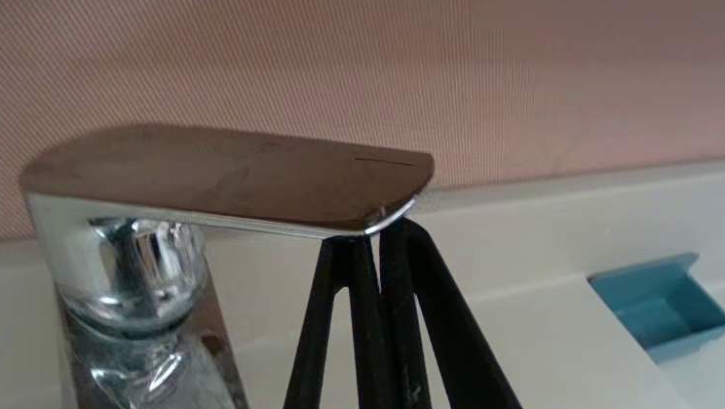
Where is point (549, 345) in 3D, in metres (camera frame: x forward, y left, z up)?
(0.381, -0.112, -0.085)

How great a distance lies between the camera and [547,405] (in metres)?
0.342

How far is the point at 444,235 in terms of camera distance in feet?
1.160

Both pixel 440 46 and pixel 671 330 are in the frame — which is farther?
pixel 671 330

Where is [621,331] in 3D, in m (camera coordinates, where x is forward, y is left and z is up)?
(0.402, -0.163, -0.081)

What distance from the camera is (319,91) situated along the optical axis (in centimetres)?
28.7

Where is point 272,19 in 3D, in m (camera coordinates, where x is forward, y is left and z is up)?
(0.257, 0.037, 0.074)

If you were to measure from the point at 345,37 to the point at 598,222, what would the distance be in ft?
0.733

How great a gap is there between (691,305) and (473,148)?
0.848 feet

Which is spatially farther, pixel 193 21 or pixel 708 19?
pixel 708 19

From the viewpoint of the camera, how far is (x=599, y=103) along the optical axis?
1.234 ft

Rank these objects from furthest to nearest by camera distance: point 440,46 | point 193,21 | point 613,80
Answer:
1. point 613,80
2. point 440,46
3. point 193,21

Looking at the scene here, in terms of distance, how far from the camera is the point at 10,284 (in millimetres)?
253

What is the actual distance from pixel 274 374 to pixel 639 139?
0.271 meters

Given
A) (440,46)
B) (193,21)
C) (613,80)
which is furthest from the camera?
(613,80)

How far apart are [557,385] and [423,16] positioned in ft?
0.706

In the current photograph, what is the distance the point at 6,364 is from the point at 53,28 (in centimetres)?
15.4

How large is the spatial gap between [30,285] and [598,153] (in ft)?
1.081

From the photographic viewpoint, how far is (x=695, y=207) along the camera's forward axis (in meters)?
0.451

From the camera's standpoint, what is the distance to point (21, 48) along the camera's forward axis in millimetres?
219

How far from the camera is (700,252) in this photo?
1.641 ft

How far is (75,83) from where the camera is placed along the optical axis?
235mm
